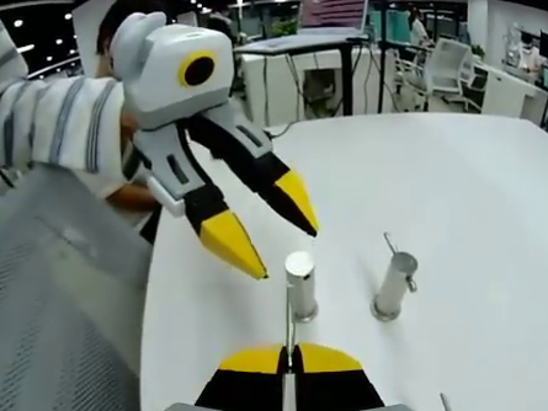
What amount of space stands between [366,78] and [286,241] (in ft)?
6.398

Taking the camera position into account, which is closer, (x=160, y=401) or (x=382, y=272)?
(x=160, y=401)

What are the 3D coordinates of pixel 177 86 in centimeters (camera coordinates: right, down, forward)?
(-6.1, -7.7, 14.8)

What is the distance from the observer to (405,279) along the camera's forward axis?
151 mm

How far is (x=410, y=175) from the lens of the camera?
34.3 cm

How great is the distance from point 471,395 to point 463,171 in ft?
1.120

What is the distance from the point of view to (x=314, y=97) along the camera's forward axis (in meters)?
2.305

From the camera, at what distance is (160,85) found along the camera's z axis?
0.140m

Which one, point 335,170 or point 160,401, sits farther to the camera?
point 335,170

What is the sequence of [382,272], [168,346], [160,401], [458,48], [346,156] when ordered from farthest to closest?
[458,48]
[346,156]
[382,272]
[168,346]
[160,401]

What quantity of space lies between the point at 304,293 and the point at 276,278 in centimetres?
6.5

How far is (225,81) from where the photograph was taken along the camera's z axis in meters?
0.175

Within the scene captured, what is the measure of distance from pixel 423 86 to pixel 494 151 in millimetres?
1960

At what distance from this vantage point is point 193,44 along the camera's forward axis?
0.132 m

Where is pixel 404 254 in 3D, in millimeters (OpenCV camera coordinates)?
(89, 32, 160)

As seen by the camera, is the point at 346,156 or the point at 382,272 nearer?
the point at 382,272

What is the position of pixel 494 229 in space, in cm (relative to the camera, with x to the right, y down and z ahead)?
(27.4, 2.2, 24.0)

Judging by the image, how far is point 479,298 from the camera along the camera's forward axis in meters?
0.178

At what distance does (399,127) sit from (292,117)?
5.403 ft

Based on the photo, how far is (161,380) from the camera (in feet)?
0.531

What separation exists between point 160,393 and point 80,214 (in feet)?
0.635

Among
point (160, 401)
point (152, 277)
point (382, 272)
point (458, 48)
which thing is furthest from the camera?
point (458, 48)

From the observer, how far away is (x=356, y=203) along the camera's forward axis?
1.004ft
